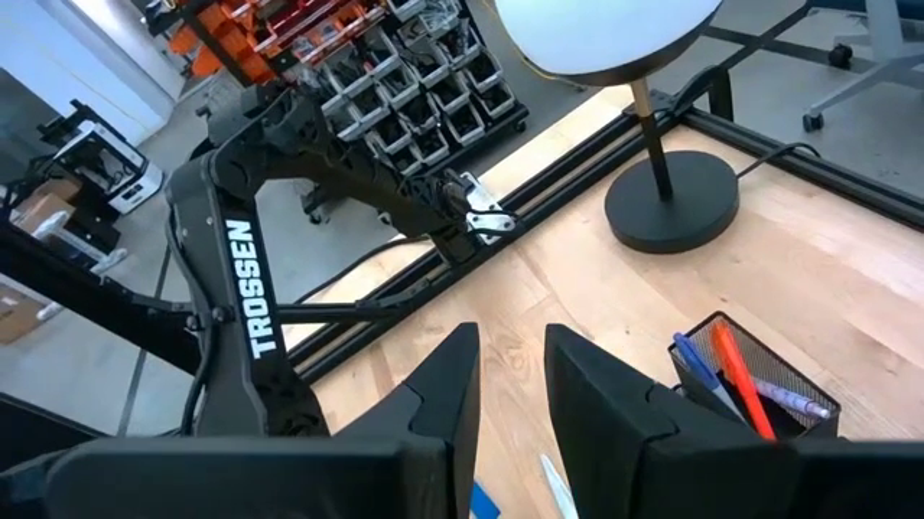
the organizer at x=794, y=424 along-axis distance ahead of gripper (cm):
18
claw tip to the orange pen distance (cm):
33
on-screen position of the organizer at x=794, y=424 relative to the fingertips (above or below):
below
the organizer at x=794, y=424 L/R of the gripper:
right
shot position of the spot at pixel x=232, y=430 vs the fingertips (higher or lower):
lower
